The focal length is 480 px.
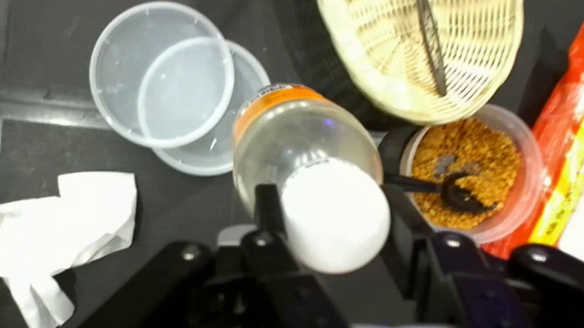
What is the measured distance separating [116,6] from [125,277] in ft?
0.782

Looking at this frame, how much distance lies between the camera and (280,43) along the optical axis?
16.69 inches

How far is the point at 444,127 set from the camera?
44.0 cm

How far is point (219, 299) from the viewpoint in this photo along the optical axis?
0.115 m

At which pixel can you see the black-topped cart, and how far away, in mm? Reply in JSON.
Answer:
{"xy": [40, 54], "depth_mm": 391}

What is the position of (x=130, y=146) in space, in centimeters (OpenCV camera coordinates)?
(-14.2, -1.6, 40.8)

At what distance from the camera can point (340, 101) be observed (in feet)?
1.427

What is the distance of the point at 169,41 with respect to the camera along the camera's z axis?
403 mm

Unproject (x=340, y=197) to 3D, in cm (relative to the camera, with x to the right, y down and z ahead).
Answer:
(1.5, 1.1, 15.5)

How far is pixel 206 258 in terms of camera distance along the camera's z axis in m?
0.116

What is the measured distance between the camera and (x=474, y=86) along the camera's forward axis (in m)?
0.411

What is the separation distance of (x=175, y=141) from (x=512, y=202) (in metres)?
0.301

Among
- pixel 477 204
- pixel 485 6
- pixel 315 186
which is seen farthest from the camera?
pixel 477 204

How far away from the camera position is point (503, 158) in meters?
0.450

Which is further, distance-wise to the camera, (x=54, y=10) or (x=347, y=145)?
(x=54, y=10)

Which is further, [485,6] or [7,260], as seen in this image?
[485,6]

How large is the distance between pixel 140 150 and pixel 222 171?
0.075 m

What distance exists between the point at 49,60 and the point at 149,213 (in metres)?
0.158
